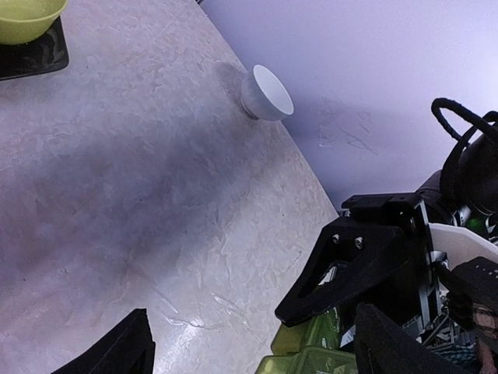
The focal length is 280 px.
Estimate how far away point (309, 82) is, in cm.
64.2
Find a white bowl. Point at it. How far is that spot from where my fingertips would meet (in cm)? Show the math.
Where the fingertips would meet: at (253, 323), depth ~ 9.4 cm
White bowl: at (267, 100), depth ~ 45.7 cm
Ahead = object depth - fingertip depth = 45.7 - 9.4 = 36.3 cm
Right of the fingertips ~ 2.8 cm
Down from the fingertips ~ -19.9 cm
Distance = sqrt(ahead**2 + right**2 + down**2) = sqrt(36.3**2 + 2.8**2 + (-19.9)**2) = 41.5 cm
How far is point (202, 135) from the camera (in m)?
0.387
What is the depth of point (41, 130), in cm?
20.4
